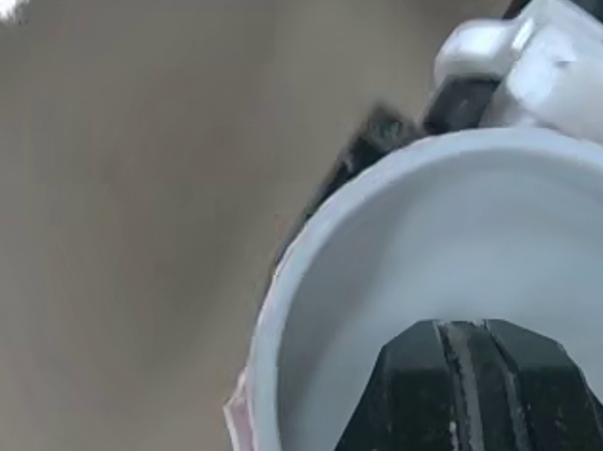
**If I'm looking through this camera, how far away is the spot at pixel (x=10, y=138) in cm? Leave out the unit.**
22.8

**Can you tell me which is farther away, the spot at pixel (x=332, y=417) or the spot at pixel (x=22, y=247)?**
spot at pixel (x=22, y=247)

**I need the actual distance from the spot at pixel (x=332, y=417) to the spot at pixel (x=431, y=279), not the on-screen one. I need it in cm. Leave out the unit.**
2.2

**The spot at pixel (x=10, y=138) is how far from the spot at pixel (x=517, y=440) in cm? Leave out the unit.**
19.7

